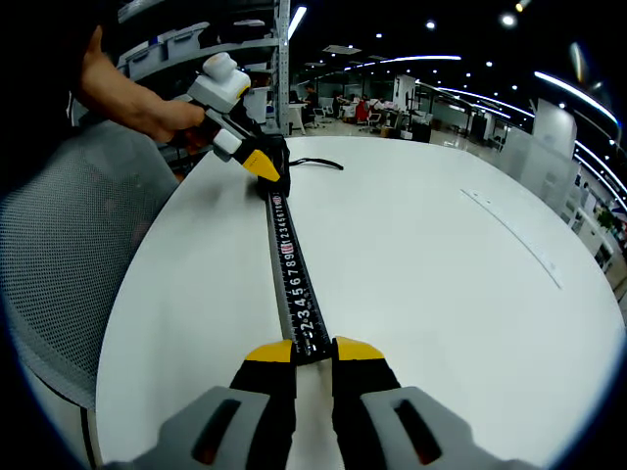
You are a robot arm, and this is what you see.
Quick one: how much further out is the point at (462, 98) than the point at (211, 295) (centimetres)? Roughly is fine. Return JSON. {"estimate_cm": 361}
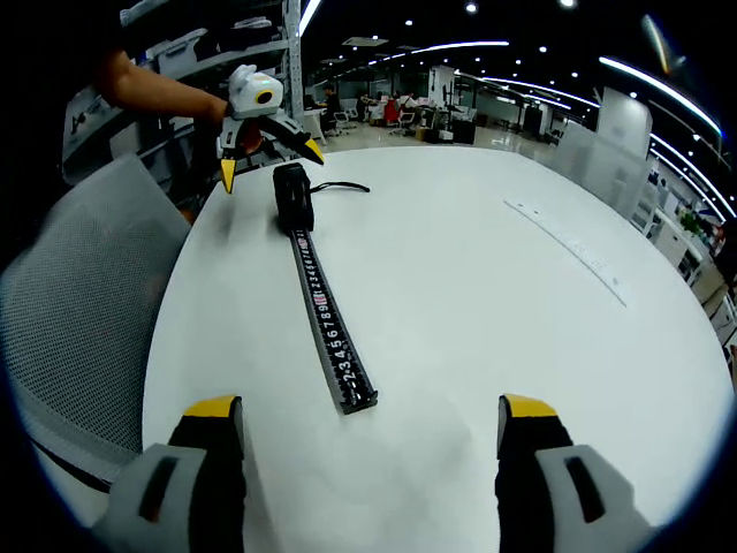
Quick one: how much further out is the point at (463, 107) than the point at (410, 150) (centimetres)? Roughly is fine. Return JSON. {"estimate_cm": 328}
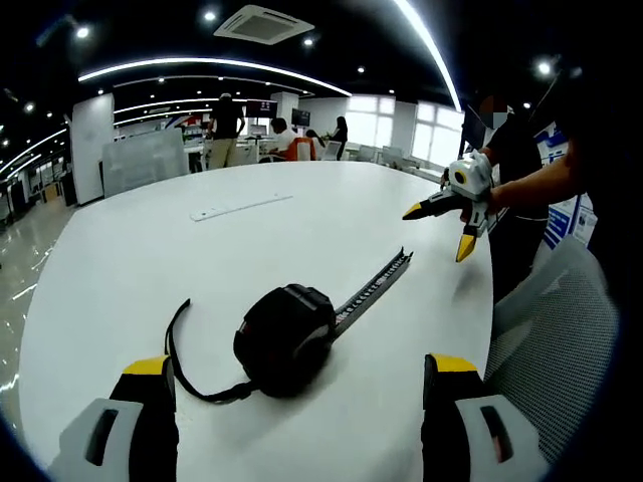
Quick one: how much further out is the point at (340, 168) than the point at (245, 228) (centimetres)? Roughly is fine. Return JSON. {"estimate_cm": 75}
